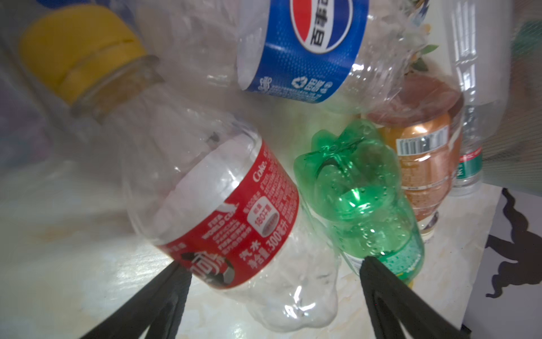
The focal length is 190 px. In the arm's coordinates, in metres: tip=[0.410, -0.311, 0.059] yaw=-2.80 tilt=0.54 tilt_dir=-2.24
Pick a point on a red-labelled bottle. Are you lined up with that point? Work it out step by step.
Red-labelled bottle: at (234, 211)
Spot straight below the gripper: (242, 226)
Offset right in the image ~ -0.021 m
Offset up in the image ~ 0.039 m
Image right, in the arm's axes = (cos(yaw), sin(yaw)) = (cos(-2.80), sin(-2.80)) = (-0.942, -0.335)
Image up, in the arm's axes = (-sin(yaw), cos(yaw)) = (0.335, -0.942)
Move = offset right * image right + offset up * image up = -0.021 * (-0.942, -0.335) + 0.039 * (0.335, -0.942) = (0.033, -0.030) m
Goal = tip + move = (0.410, -0.311) + (0.033, -0.030) = (0.443, -0.341) m
Length of the move = sqrt(0.033**2 + (-0.030)**2) = 0.045 m
Lined up (within 0.02 m)? 0.045 >= 0.02, so no
